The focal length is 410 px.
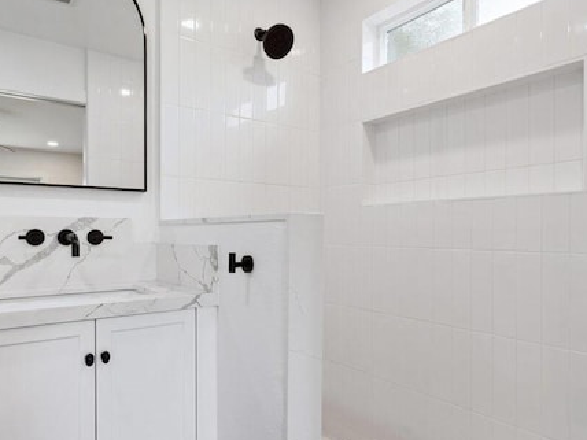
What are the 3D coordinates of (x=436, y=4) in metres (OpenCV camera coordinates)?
(0.67, -1.02, 2.09)

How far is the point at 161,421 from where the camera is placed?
4.32ft

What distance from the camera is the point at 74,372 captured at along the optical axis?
1159 mm

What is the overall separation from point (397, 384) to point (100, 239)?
59.6 inches

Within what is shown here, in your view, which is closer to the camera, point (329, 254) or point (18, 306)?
point (18, 306)

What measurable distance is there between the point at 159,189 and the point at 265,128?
2.35 feet

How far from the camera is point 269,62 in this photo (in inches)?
90.2

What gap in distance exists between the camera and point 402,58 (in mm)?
2067

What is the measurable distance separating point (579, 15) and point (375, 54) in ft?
3.18

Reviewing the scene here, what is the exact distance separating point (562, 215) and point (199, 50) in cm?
168

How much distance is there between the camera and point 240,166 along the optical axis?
7.08 feet

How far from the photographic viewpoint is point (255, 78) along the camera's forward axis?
224cm

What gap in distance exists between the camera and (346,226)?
2305 millimetres

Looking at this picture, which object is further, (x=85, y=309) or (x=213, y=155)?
(x=213, y=155)

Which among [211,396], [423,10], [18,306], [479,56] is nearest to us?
[18,306]

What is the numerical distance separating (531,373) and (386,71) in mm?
1465

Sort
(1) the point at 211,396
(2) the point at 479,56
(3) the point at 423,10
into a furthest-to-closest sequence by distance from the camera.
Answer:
1. (3) the point at 423,10
2. (2) the point at 479,56
3. (1) the point at 211,396

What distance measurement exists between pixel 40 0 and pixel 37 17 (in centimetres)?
7

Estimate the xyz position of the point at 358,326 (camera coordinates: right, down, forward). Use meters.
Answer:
(0.33, 0.56, 2.19)

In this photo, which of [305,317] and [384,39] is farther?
[384,39]

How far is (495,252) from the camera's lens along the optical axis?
5.58ft

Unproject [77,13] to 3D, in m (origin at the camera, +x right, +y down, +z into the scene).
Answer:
(-0.91, -0.87, 1.69)

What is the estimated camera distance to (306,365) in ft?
3.98
